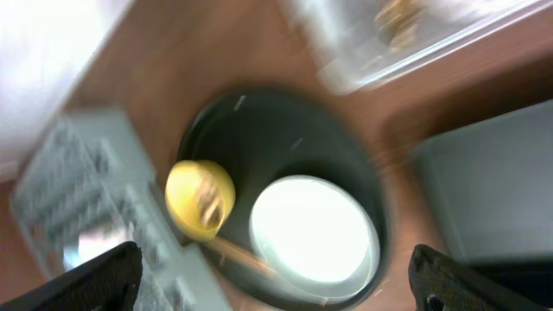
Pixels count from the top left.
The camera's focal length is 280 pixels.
Would you say the surface at [166, 132] lies more than 40 centimetres from where the camera is? Reply YES or NO. YES
does the surface at [425, 161] exceed 20 centimetres in distance from the camera
Reply YES or NO. YES
Depth to the surface at [241, 71], please. 40.2 centimetres
Guess how far the surface at [48, 87] is from the lens. 58.6 centimetres
What's the z-distance of the surface at [312, 140] from the camera? 36.7 centimetres
Determine the distance from the surface at [312, 140] to the surface at [235, 272]. 30.0 centimetres
How far is the surface at [166, 132] from the surface at [201, 252]? 24.2 centimetres
Estimate how far from the lens the surface at [201, 252] is. 54.8 centimetres
